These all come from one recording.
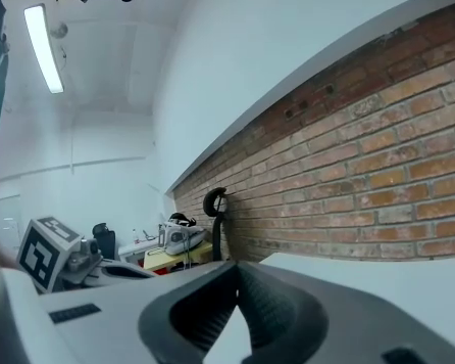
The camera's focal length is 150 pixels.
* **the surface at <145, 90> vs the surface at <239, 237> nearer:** The surface at <239, 237>.
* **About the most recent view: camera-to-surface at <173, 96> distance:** 142.8cm.
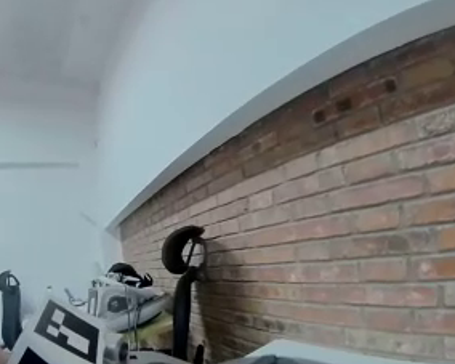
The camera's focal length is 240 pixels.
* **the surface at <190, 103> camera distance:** 84.7cm.
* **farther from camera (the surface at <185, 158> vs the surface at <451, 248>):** The surface at <185, 158>.
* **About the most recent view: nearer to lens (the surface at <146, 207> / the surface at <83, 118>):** The surface at <146, 207>.
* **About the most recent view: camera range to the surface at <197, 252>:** 86.8cm.
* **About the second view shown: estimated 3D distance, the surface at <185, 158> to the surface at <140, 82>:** 69.8cm.
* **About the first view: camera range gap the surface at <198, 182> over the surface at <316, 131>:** 93.3cm.
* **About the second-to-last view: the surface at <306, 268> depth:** 47.1cm.
